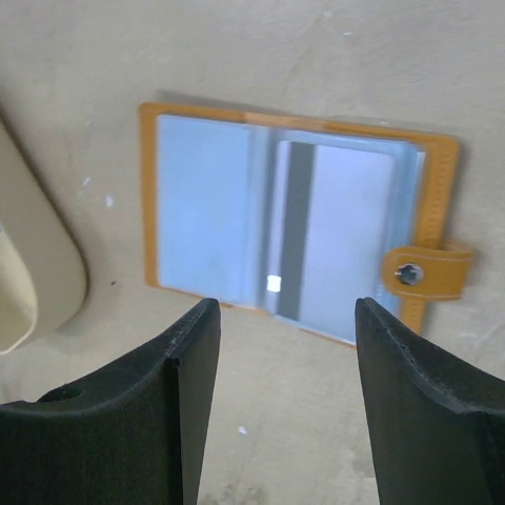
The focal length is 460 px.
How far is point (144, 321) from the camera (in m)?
0.297
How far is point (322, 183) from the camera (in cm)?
20.0
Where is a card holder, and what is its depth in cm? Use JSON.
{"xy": [297, 202], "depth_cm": 20.8}
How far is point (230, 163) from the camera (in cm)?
22.2
